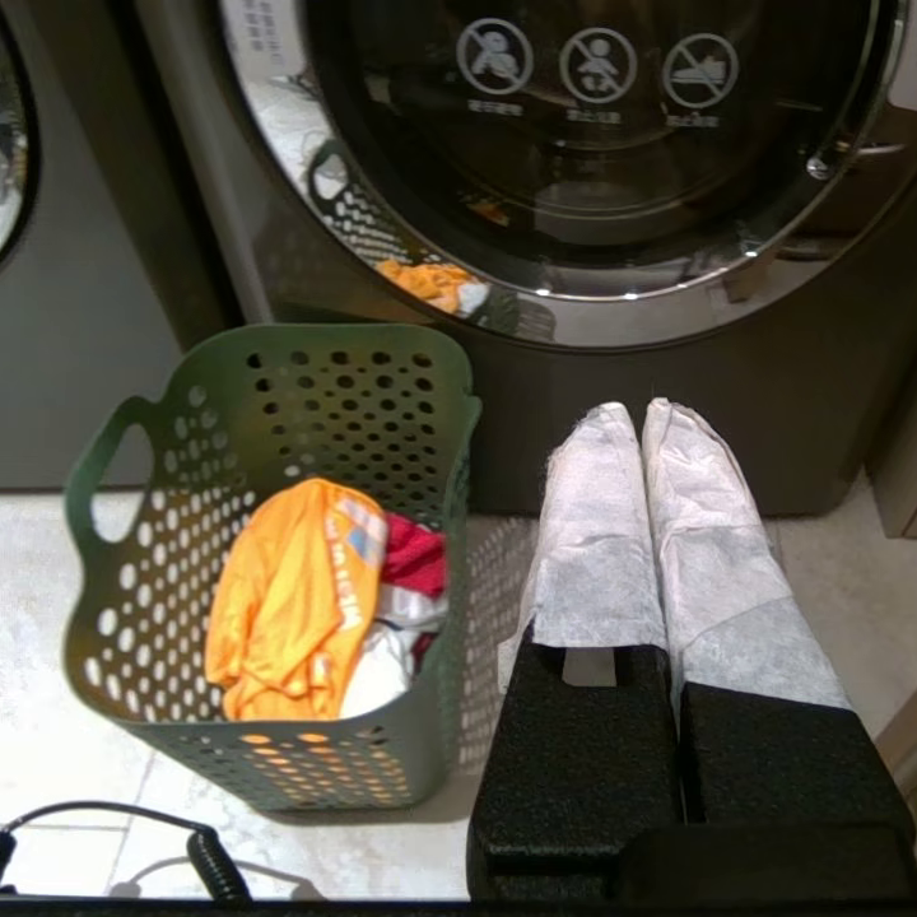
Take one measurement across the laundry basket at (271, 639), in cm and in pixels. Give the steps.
Actual size ≈ 42.3 cm
Edges: (271, 325), (271, 810)
Size in the image = 810 − 325 = 485 px
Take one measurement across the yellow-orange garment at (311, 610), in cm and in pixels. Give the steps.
Actual size ≈ 14.3 cm
Edges: (219, 580), (367, 629)
Size in the image = √((367 − 219)² + (629 − 580)²) = 156 px
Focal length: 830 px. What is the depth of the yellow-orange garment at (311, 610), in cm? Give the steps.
Depth = focal length × actual size ÷ size in the image = 830 × 14.3 ÷ 156 = 76.1 cm
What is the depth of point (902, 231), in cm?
66.8
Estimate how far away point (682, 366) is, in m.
0.773
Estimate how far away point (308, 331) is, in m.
0.745
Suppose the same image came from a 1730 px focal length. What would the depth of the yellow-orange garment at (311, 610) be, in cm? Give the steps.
Depth = focal length × actual size ÷ size in the image = 1730 × 14.3 ÷ 156 = 158.6 cm
